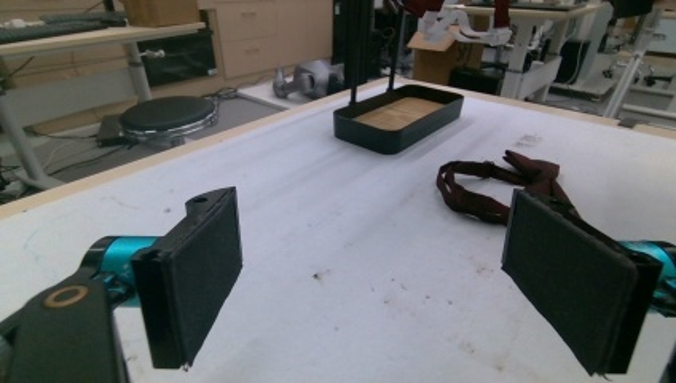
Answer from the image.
Tell me how far into the scene the shallow black tray at (399, 117) sits, measured from the camera. Spell it out. forty-nine centimetres
please estimate depth for the point at (624, 197)
Spell it out. thirty-three centimetres
How far back from the lens is the point at (638, 318)? Spell it out. six centimetres
Let me know the depth of the point at (179, 77). Spell it out. two hundred fifty-one centimetres
Am I right that the point at (456, 288) is closer to the camera than the point at (206, 102), or not? yep
